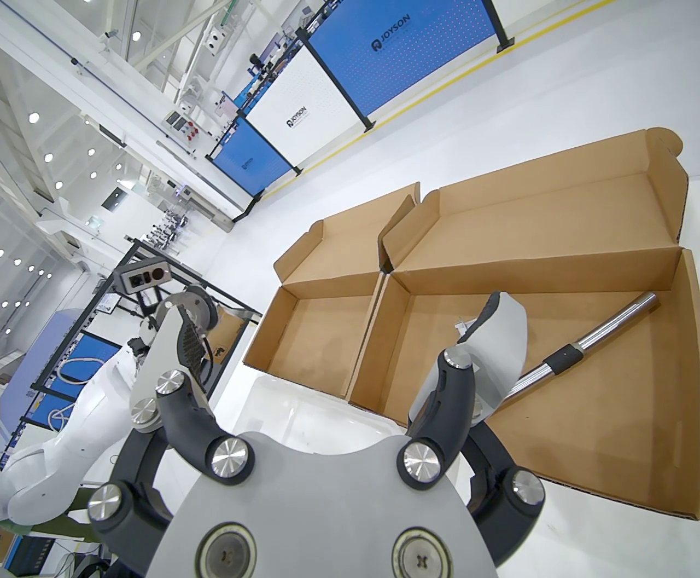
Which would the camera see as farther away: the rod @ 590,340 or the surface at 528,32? the surface at 528,32
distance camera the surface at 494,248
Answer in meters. 0.336 m
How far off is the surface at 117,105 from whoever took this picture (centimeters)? 294.5 cm
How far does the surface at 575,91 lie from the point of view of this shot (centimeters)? 127.2 cm
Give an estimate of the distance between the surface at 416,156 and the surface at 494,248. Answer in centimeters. 191.5 cm
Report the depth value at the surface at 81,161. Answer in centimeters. 423.4 cm
